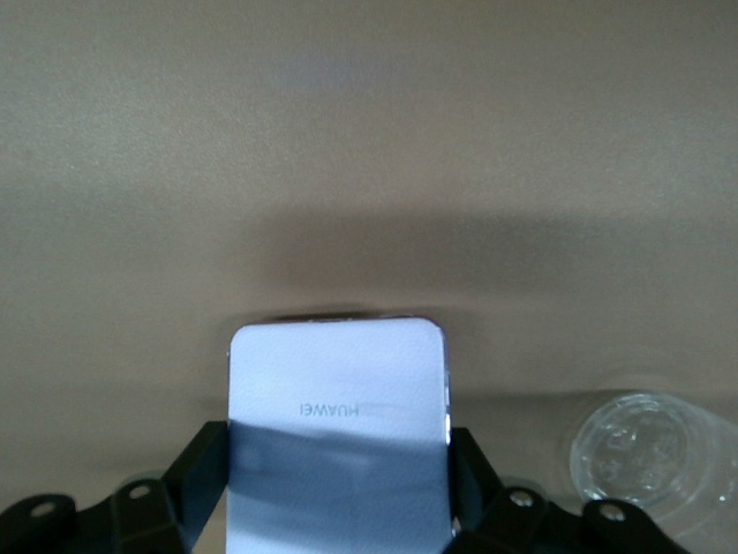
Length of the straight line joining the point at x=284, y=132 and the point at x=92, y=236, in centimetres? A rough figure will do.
Just about 8 cm.
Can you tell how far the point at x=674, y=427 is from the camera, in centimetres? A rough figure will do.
19 cm from the camera.
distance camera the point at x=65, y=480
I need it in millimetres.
The camera is 180 mm from the point at x=65, y=480.
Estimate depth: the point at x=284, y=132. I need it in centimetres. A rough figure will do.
16 cm, roughly.
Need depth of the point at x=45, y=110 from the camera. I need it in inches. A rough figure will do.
The depth is 6 in.
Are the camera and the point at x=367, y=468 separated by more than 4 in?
yep
